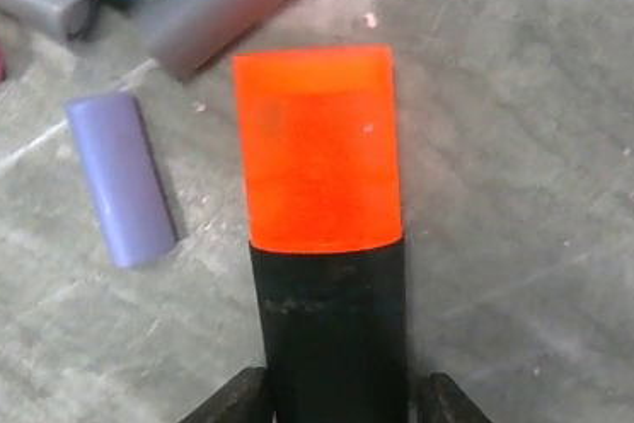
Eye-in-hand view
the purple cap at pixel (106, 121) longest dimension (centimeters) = 3
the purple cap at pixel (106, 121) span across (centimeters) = 1
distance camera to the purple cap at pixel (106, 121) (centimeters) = 13
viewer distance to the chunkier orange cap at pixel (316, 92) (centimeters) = 11
